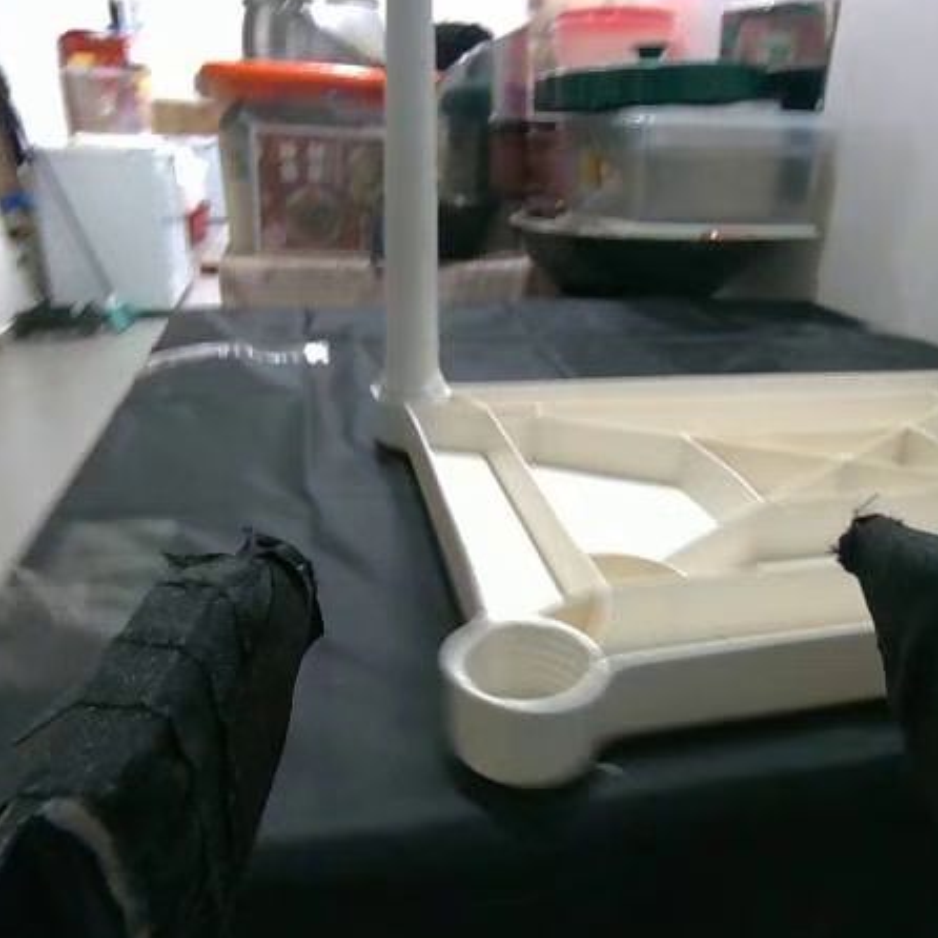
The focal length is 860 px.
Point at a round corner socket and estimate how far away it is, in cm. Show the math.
Location: (528, 680)
Edges: (525, 619), (525, 785)
Apparent size = 785 - 619 = 166 px
True size: about 6.1 cm
Depth = focal length * true size / apparent size = 860 * 6.1 / 166 = 31.6 cm
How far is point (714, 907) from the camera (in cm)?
31.2
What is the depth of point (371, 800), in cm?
30.0
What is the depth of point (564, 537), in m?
0.412
